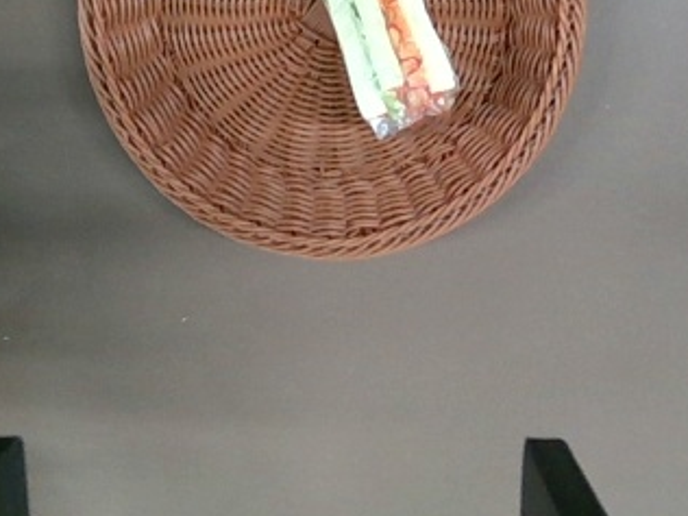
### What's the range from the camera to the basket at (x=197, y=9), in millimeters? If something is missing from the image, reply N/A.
524 mm

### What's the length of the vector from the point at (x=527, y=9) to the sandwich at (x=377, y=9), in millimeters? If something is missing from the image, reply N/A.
111 mm

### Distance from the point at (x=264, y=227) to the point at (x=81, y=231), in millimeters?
147 mm

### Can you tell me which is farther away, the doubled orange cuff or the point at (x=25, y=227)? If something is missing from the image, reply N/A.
N/A

